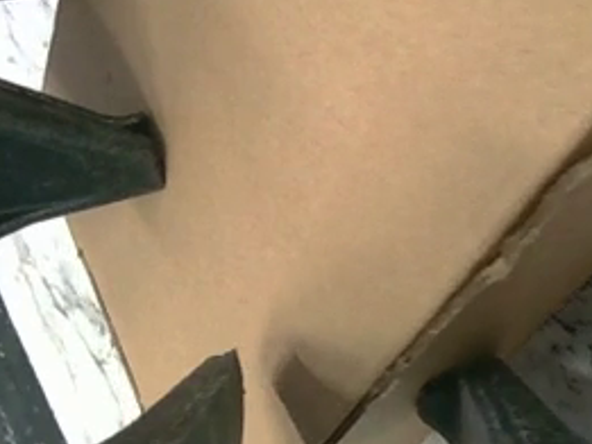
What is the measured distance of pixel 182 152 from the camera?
0.576 ft

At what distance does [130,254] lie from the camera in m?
0.209

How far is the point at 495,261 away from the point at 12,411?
44.5 cm

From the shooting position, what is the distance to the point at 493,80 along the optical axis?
3.94 inches

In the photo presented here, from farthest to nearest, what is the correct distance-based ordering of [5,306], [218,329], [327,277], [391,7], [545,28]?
[5,306] → [218,329] → [327,277] → [391,7] → [545,28]

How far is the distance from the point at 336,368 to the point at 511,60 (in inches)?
2.40

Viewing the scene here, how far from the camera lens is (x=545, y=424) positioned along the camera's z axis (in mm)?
105

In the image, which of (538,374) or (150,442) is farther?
(538,374)

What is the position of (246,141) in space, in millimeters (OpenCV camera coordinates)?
(-8, -13, 153)

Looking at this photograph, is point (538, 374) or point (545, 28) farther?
point (538, 374)

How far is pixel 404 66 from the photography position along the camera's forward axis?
11.4 centimetres

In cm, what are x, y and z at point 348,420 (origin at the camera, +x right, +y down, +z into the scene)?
(0.8, 3.1, 13.9)

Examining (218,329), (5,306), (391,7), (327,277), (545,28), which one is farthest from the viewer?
(5,306)

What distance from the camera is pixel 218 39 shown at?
0.508ft

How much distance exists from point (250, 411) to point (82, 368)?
219 mm

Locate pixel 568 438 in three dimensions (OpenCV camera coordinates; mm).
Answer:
(32, 25, 100)

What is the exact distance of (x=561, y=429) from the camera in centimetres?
10.3

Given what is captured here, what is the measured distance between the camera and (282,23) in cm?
13.7

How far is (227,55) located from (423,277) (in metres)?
0.058

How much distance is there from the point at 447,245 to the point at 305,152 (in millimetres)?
34

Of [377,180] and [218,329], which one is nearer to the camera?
[377,180]

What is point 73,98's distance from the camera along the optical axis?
226 millimetres

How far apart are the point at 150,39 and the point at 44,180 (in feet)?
0.113
